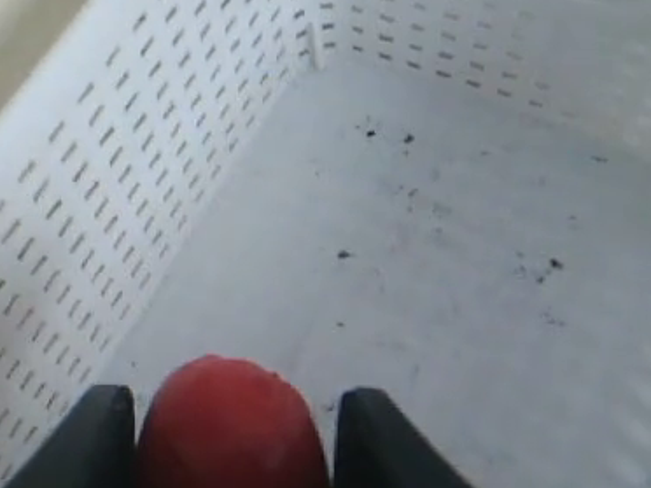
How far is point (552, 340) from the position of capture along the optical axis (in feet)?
0.706

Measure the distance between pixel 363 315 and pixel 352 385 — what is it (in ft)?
0.060

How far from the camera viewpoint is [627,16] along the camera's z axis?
0.200 meters

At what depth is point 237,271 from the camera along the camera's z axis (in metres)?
0.226

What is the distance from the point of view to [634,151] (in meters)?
0.235

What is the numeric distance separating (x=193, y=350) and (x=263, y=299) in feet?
0.073

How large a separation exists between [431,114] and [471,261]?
46mm

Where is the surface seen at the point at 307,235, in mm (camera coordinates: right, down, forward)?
(-5, -2, 230)

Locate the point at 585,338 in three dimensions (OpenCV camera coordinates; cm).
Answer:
(6.1, 2.2, 21.5)

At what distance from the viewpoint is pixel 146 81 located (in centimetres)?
17.9

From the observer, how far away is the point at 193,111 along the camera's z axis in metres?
0.205

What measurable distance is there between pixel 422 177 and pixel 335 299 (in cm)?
4.3

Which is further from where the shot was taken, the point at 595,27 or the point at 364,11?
the point at 364,11

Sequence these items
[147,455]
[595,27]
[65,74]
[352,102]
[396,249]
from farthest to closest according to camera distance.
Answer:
[352,102]
[396,249]
[595,27]
[65,74]
[147,455]

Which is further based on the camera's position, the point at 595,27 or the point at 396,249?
the point at 396,249

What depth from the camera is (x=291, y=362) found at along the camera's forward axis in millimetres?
214

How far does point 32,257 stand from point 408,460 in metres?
0.095

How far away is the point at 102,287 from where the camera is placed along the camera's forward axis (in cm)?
19.2

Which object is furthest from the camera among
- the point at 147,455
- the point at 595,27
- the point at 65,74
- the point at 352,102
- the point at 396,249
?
the point at 352,102

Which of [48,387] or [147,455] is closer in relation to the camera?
[147,455]

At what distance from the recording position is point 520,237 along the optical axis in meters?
0.228

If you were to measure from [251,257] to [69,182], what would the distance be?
7.2 cm

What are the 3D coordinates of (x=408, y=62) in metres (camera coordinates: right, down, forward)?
(0.023, -0.050, 0.240)
